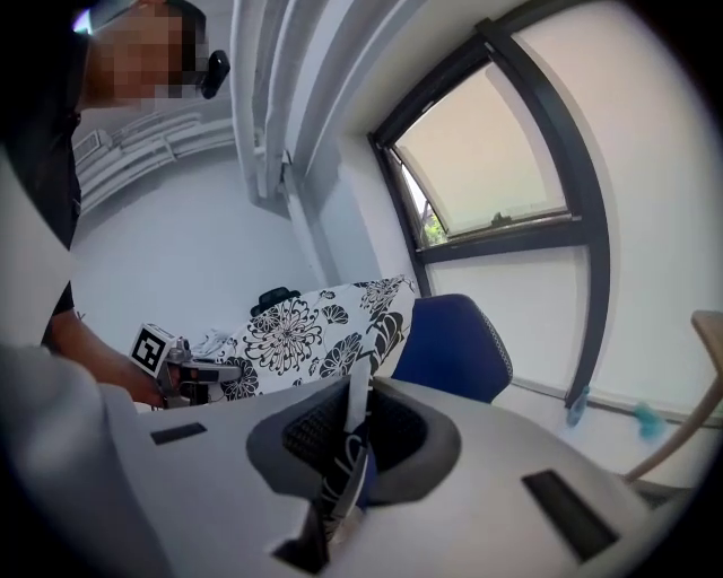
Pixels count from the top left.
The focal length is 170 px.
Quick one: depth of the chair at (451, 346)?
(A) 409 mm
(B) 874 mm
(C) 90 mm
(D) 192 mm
A
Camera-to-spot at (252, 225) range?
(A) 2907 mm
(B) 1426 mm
B
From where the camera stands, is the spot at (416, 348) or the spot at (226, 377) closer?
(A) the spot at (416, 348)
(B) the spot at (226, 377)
B
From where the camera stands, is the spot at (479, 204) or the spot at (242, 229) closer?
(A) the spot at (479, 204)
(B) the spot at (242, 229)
A
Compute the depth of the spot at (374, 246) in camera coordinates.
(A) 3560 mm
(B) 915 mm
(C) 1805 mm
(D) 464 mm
B
